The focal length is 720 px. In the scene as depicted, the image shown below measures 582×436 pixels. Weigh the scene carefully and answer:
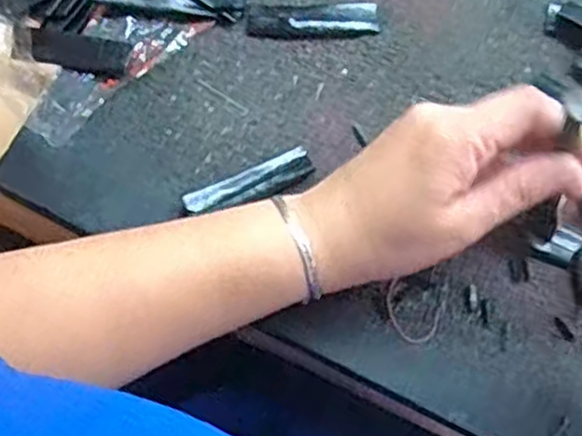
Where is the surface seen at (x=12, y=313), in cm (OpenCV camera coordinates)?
(-11.4, 3.9, 29.1)

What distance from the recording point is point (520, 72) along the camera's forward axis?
40.4 cm

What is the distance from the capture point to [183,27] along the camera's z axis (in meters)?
0.399

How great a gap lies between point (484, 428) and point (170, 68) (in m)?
0.247

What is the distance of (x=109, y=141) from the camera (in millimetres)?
380

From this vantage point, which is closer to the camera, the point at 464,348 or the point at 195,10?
the point at 464,348

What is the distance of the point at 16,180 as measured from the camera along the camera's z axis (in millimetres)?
375

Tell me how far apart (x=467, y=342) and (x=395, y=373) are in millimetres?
40

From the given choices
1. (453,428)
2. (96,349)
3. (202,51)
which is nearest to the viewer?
(96,349)

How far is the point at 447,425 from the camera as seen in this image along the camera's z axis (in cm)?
35.5

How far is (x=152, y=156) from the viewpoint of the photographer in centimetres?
38.1

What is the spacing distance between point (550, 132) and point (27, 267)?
23.2cm

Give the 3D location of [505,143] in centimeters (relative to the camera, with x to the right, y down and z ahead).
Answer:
(9.2, -3.2, 31.4)

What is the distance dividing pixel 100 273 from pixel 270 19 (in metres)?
0.179

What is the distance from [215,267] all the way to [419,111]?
0.372 ft

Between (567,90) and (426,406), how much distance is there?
0.613 feet

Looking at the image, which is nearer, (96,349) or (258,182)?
(96,349)

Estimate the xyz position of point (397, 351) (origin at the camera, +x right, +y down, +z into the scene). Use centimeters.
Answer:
(5.3, 6.6, 35.8)

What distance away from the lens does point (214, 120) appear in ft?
1.272

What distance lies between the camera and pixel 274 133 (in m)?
0.387

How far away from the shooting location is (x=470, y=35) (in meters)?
0.410

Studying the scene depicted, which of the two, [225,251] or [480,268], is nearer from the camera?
[225,251]

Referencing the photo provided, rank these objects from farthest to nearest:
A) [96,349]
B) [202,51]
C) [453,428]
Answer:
[202,51]
[453,428]
[96,349]
